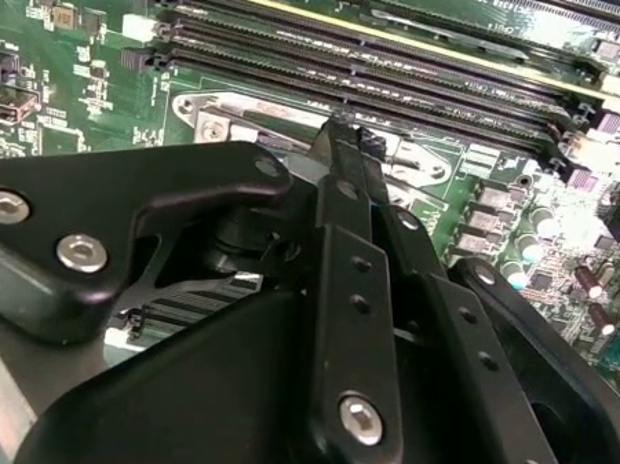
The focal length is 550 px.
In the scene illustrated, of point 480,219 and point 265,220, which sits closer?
point 265,220

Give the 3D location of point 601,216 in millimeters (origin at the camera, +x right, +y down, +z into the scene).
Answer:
(110, -6, 207)

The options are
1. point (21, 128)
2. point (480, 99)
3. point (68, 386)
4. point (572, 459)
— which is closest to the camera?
point (68, 386)

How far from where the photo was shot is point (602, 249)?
0.704 feet

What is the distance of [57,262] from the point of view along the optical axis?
68mm

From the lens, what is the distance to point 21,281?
0.218ft

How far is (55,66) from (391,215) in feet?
0.447

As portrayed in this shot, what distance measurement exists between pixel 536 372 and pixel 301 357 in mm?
52

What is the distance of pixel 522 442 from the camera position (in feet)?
0.236

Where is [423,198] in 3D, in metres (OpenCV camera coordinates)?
(0.043, -0.013, 0.207)

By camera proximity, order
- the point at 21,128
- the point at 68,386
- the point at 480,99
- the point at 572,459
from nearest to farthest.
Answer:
1. the point at 68,386
2. the point at 572,459
3. the point at 480,99
4. the point at 21,128

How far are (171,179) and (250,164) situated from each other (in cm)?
2.0

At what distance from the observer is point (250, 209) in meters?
0.106

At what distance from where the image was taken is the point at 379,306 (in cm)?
8.5

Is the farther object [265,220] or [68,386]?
[265,220]

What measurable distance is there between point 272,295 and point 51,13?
145mm

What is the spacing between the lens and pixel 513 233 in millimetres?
213

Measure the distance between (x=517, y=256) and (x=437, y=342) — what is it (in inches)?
5.67

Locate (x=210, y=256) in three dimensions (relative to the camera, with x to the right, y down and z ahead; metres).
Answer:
(-0.020, 0.005, 0.107)

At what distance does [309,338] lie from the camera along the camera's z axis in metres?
0.075

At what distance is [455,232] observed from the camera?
21.4 centimetres

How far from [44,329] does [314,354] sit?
34 mm

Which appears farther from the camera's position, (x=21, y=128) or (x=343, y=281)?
(x=21, y=128)
